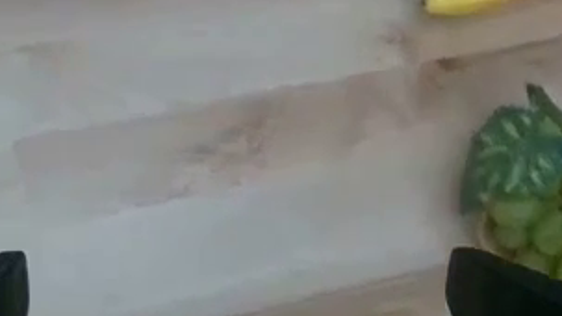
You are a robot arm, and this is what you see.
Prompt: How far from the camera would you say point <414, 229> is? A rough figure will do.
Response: approx. 31 cm

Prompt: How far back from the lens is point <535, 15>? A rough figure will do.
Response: approx. 39 cm

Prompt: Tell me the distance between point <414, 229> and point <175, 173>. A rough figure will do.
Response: approx. 12 cm

